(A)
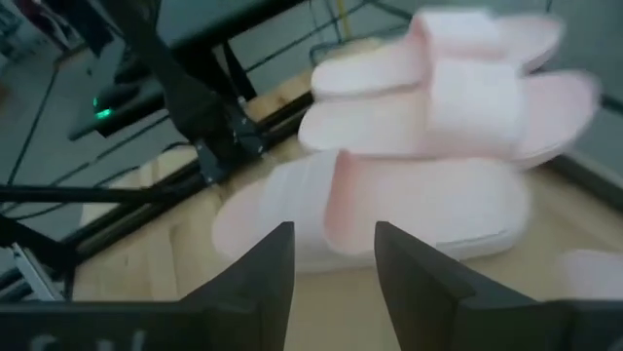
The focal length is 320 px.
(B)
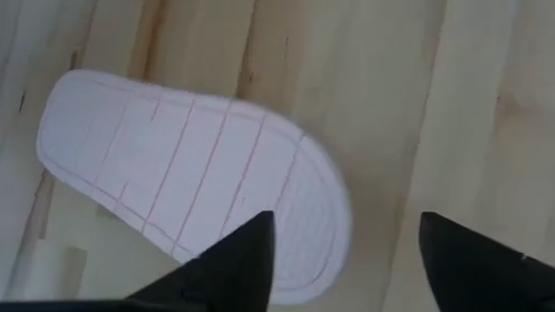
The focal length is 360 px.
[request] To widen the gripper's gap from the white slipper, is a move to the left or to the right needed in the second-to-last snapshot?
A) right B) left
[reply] B)
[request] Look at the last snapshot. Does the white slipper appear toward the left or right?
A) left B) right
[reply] A)
